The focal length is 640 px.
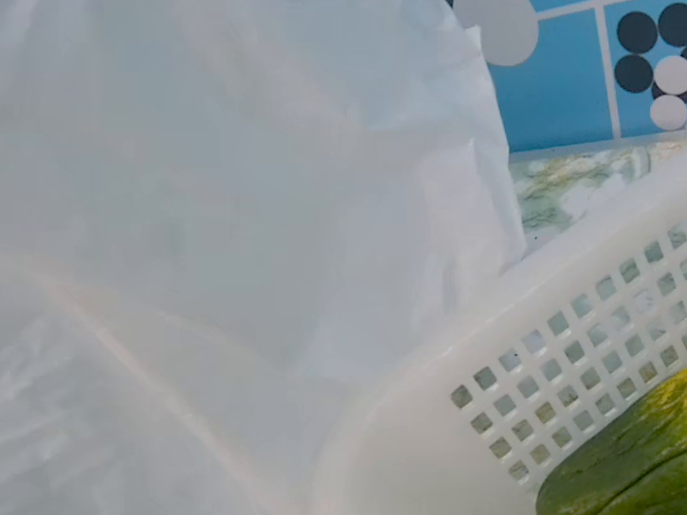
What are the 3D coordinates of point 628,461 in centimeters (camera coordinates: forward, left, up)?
(20.4, -10.0, -6.8)

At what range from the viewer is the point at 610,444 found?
214 millimetres

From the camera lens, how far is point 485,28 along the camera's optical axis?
0.418 meters

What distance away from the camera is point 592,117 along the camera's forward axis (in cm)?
42.0

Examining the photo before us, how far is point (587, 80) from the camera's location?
0.403m

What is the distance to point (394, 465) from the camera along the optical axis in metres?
0.211

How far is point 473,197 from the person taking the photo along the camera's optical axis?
0.869ft

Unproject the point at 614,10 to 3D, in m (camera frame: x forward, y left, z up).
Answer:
(0.364, -0.157, 0.138)

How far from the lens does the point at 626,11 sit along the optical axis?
359 millimetres

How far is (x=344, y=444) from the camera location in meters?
0.207

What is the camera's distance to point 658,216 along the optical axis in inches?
8.04

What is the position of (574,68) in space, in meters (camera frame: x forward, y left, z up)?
(0.403, -0.148, 0.116)
